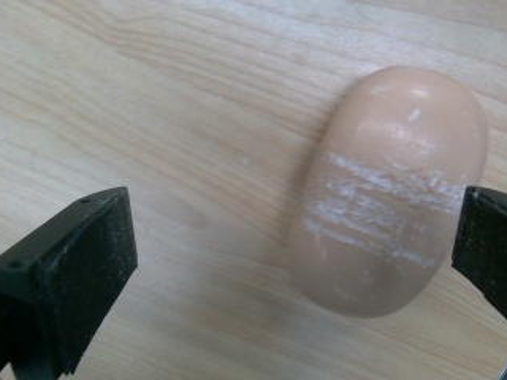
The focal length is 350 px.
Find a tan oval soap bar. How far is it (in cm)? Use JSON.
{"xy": [400, 159], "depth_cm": 10.9}
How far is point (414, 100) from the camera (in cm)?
11.1
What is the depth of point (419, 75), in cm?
11.4
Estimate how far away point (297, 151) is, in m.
0.14
